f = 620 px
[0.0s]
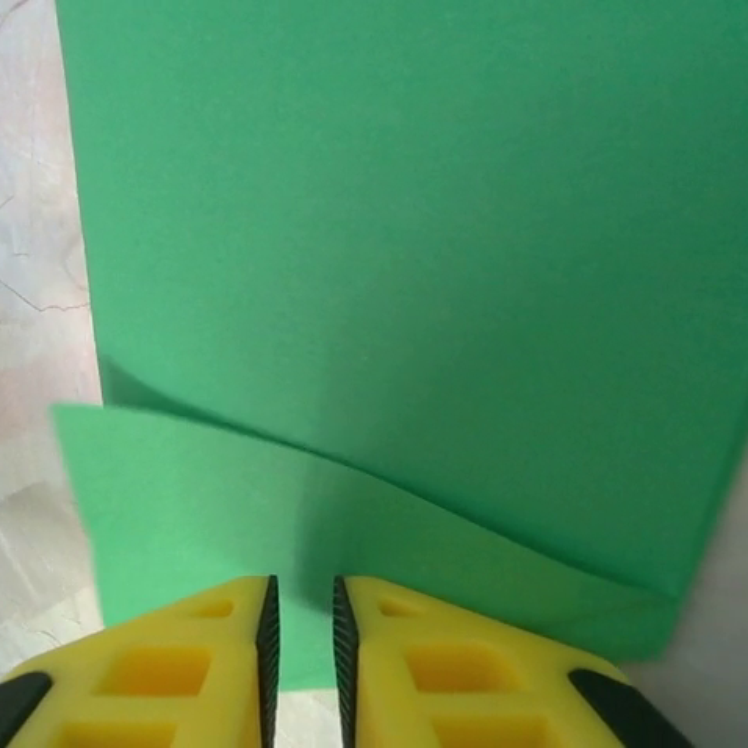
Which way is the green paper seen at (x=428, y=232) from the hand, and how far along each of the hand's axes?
1.3 cm right, 5.7 cm up, 0.1 cm back
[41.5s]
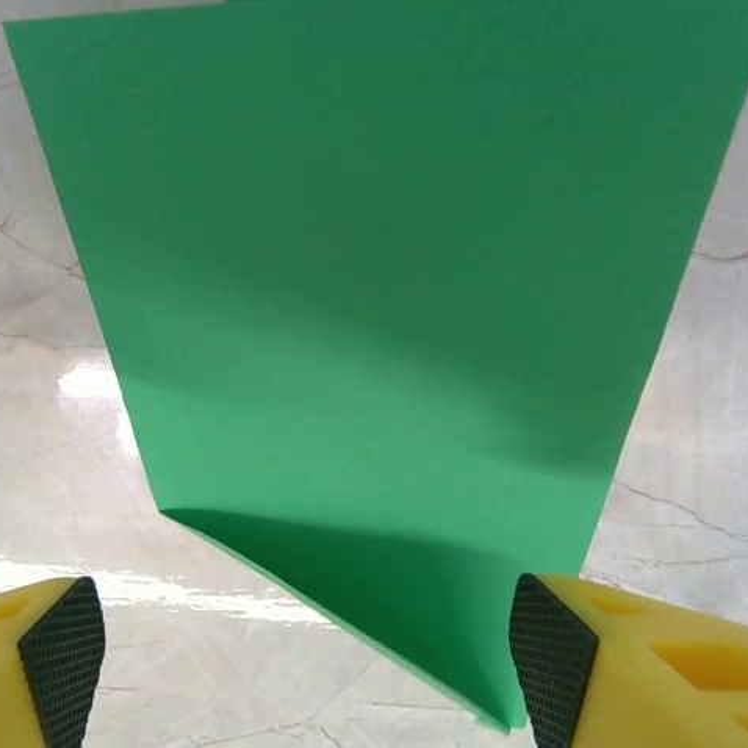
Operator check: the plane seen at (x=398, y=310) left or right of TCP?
right
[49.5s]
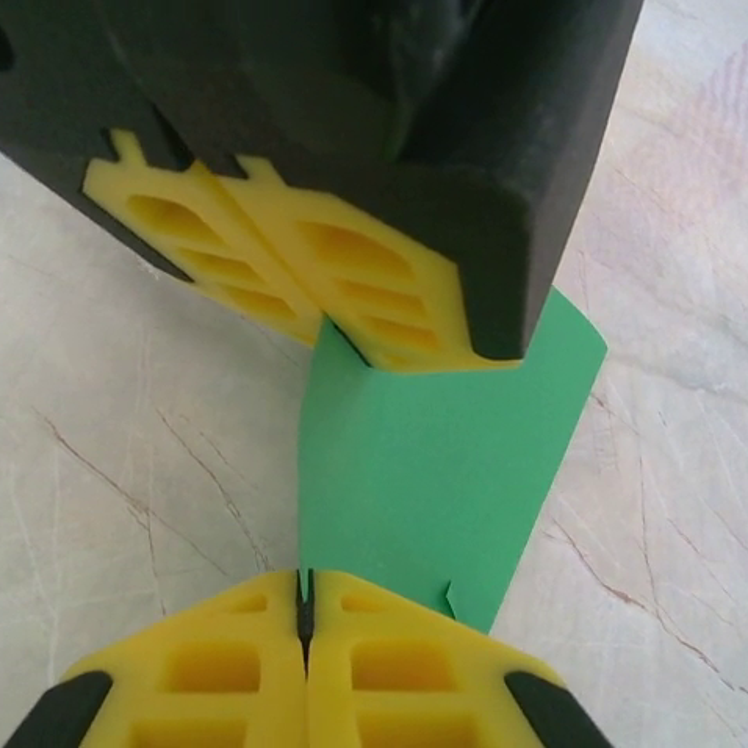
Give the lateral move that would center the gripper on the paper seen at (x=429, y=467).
2.8 cm right
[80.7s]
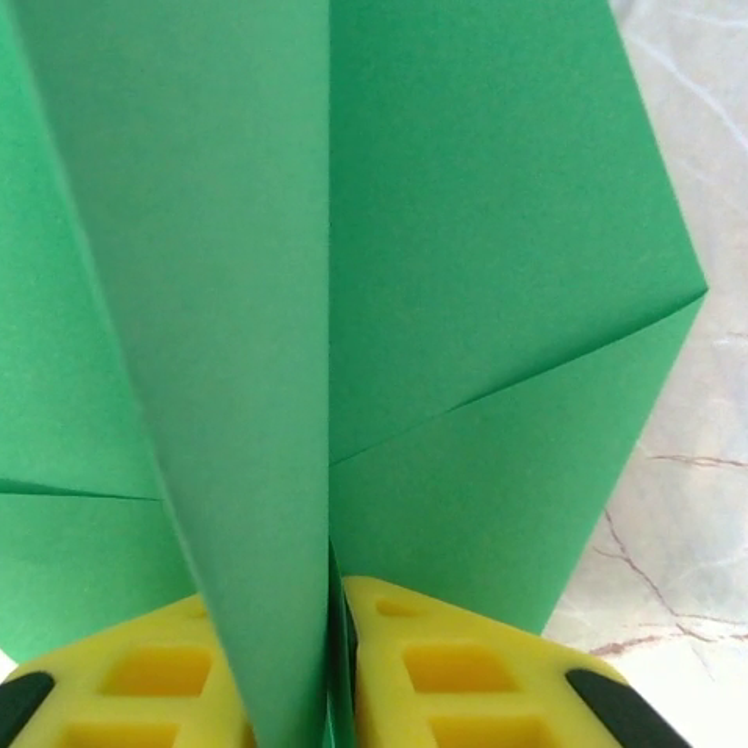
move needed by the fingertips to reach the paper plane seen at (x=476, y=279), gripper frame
2.0 cm right, 5.0 cm up, 0.3 cm forward
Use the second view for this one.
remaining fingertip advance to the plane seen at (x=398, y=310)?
approximately 5.1 cm
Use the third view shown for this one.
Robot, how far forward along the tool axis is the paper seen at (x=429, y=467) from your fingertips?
approximately 4.7 cm
